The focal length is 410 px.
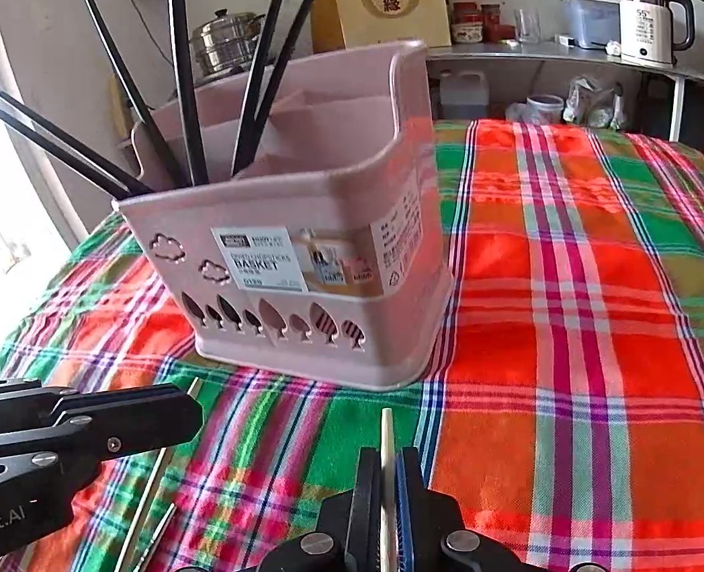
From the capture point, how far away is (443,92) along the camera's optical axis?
1258mm

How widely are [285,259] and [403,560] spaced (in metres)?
0.12

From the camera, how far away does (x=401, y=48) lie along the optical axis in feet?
0.57

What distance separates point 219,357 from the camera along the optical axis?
0.764 feet

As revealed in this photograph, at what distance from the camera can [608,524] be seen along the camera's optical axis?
113 millimetres

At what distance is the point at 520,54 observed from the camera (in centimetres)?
85.3

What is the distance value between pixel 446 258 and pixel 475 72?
1.20m

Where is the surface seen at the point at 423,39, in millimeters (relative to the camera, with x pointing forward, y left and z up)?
(1051, -189, 735)

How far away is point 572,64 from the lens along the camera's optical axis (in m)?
1.07

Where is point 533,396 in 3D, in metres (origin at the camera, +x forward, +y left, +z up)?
(0.165, -0.080, -0.047)

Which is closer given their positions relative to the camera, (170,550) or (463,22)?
(170,550)

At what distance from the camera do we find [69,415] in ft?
0.34

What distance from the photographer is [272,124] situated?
0.573ft

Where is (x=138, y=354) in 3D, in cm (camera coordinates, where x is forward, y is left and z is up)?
(25.1, 14.5, -4.1)

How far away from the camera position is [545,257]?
0.24m

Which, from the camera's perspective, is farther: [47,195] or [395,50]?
[47,195]

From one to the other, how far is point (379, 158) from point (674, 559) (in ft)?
0.59

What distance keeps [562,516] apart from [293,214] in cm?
14.9

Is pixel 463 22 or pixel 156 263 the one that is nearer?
pixel 156 263

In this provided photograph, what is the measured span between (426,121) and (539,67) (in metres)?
1.36

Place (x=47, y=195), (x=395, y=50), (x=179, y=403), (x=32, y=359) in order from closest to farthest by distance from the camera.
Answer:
(x=179, y=403) → (x=395, y=50) → (x=32, y=359) → (x=47, y=195)

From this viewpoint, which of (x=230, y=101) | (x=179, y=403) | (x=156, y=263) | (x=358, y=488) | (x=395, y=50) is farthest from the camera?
(x=230, y=101)

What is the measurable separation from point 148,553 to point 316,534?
133 mm
